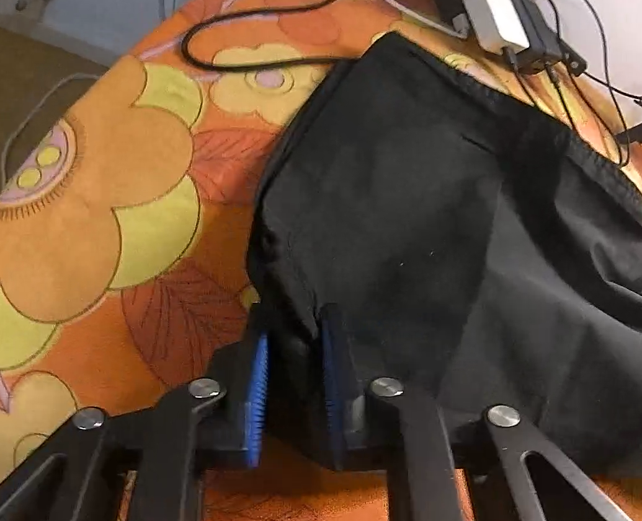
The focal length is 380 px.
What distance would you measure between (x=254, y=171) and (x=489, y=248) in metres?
0.115

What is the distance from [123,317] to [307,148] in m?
0.108

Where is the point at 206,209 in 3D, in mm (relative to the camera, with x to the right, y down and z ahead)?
(-46, -20, 148)

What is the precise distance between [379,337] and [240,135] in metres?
0.108

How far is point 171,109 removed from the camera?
0.161 m

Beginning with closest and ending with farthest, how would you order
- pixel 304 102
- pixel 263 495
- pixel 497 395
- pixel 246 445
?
pixel 246 445 → pixel 263 495 → pixel 497 395 → pixel 304 102

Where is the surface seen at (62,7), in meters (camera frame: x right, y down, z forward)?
(-0.467, -0.445, 0.454)

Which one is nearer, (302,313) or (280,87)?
(302,313)

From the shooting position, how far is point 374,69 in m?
0.203

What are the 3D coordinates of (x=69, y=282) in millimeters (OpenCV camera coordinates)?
(-93, 11, 121)

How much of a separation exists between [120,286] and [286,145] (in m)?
0.095

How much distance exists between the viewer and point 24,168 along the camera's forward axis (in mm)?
129

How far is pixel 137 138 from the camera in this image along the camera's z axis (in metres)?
0.151

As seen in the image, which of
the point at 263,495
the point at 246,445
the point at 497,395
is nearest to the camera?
the point at 246,445

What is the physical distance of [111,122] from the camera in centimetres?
14.9

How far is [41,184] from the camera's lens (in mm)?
129

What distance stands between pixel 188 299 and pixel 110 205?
51 mm

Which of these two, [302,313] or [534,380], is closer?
[302,313]

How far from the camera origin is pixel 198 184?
151 mm

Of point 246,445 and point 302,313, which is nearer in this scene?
point 246,445

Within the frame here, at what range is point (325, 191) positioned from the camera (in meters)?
0.163

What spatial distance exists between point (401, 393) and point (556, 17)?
14.17 inches

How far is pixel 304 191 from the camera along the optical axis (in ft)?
0.524
